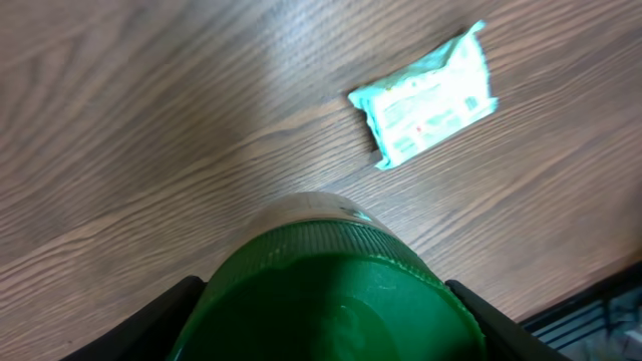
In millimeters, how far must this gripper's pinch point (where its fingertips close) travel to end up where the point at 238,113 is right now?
208

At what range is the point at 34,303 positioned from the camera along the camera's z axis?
296mm

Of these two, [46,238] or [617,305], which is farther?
[617,305]

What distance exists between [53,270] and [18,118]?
0.14 metres

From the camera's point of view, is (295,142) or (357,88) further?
(295,142)

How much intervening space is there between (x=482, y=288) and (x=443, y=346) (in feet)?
1.23

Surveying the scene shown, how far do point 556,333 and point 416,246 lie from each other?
0.817 ft

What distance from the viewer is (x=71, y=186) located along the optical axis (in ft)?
0.87

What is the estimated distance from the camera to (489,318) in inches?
2.78

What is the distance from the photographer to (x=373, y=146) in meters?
0.30

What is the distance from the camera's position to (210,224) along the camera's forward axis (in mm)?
299

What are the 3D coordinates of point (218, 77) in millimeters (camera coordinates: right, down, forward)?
(-83, -82, 257)

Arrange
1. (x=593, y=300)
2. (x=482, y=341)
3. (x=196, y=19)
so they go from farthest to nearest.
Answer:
(x=593, y=300) > (x=196, y=19) > (x=482, y=341)

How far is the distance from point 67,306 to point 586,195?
21.74 inches

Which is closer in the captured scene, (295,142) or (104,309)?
(295,142)

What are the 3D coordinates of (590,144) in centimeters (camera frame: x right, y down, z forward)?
(28.4, -3.9, 34.2)

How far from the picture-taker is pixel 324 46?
10.32 inches

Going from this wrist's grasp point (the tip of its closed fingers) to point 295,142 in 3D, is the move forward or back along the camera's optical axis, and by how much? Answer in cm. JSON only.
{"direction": "forward", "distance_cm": 19.1}

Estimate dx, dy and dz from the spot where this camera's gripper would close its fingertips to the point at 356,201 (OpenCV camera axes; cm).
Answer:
(3.4, -1.5, 22.1)

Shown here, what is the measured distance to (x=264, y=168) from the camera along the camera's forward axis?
0.29m

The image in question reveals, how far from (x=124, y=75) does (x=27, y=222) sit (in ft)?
0.50

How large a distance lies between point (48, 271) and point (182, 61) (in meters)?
0.22

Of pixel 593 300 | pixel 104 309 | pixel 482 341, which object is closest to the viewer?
pixel 482 341

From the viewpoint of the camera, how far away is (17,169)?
0.26 m

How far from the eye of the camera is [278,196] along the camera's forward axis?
301mm

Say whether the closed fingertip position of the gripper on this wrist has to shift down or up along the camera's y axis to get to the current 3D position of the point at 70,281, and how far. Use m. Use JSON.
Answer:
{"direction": "down", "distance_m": 0.058}

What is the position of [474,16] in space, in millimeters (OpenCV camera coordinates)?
(129, -140, 274)
